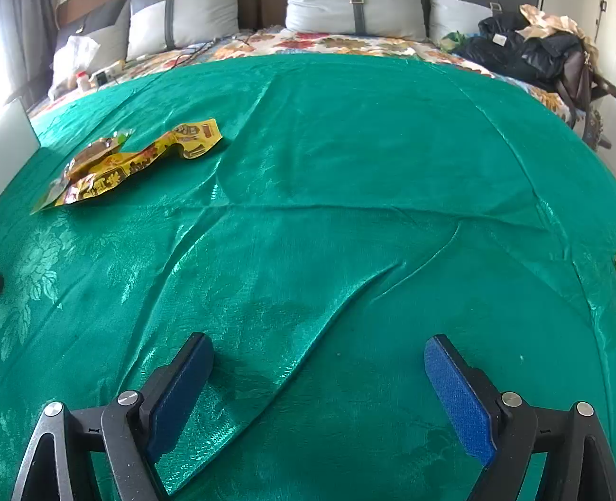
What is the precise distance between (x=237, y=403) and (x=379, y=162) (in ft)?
0.561

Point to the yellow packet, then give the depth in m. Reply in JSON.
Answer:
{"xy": [143, 161], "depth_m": 0.193}

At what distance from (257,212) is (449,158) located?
0.488 ft

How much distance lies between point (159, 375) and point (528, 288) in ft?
0.575

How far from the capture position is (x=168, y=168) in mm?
202

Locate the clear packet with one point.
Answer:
(91, 153)

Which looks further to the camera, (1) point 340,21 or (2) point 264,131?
(1) point 340,21

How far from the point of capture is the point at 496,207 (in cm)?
16.3

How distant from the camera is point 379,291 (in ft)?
0.427

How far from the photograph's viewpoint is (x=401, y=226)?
155 mm

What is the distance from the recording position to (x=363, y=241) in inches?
5.84

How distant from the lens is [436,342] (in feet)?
0.334

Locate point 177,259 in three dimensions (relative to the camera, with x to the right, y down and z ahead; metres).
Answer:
(-0.070, 0.004, 0.147)

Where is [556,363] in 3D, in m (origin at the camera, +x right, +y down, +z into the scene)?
(0.122, 0.055, 0.097)

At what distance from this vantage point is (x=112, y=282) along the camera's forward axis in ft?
0.455

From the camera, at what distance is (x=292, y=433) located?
3.68 inches

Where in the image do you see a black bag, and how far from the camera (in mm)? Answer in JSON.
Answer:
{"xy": [522, 54], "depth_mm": 654}

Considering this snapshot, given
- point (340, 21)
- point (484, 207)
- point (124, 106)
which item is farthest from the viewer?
point (340, 21)

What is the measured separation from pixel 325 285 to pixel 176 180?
134 millimetres

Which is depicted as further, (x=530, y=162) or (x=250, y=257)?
(x=530, y=162)
